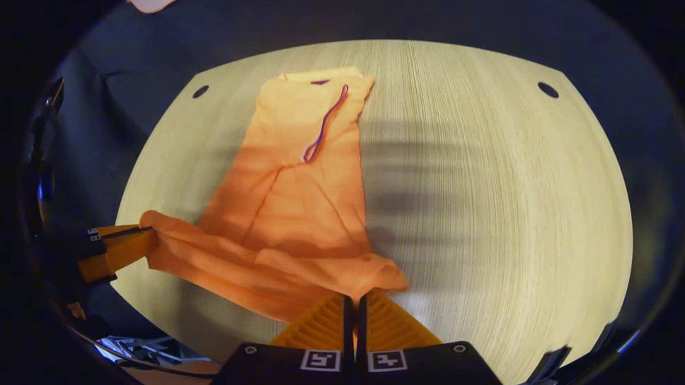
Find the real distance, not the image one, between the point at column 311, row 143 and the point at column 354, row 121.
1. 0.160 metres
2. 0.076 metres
2
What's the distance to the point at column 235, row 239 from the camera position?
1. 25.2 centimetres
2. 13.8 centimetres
1
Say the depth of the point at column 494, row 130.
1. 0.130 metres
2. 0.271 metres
2
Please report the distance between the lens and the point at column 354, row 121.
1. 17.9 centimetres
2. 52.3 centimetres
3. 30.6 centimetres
3
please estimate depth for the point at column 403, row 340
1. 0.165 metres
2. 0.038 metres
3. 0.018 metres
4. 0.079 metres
4
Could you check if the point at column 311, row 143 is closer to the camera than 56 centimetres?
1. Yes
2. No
1
